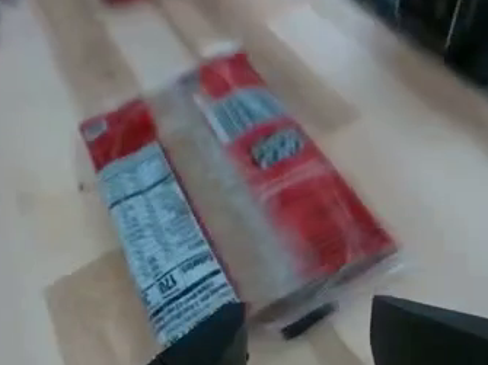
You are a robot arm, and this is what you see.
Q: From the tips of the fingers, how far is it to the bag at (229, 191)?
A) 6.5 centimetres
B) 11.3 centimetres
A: B)
